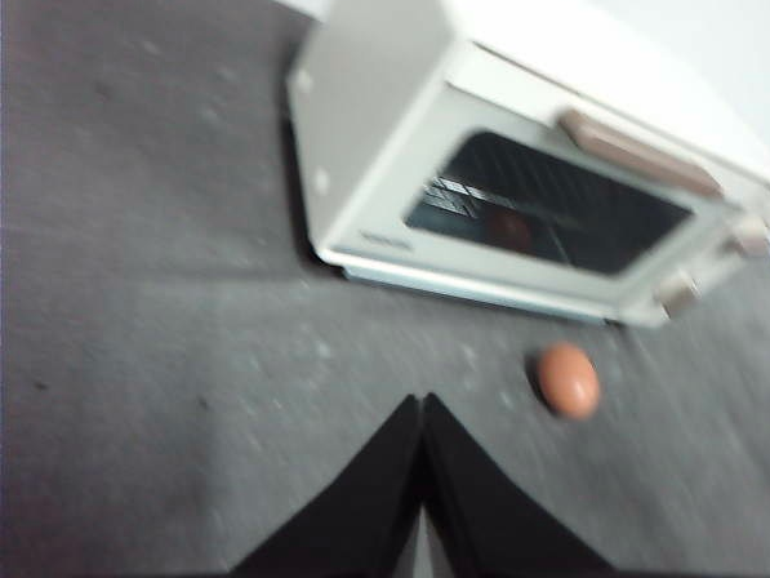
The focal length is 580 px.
**Quick check: fingertips to the oven, along the approach axis, how far? Tell me briefly.**
Still 9.7 inches.

**Left or right of the gripper: the egg? Tell me briefly.**
For the egg, it's right.

**Give me the range from the camera to the egg. Tell me briefly.**
It's roughly 17.4 inches from the lens.

**how about the oven, up or down from the gripper axis in the gripper cam? Tell me briefly.**
Go up.

**Which direction, left or right, aligns the end effector with the oven? Tell me briefly.**
Left!

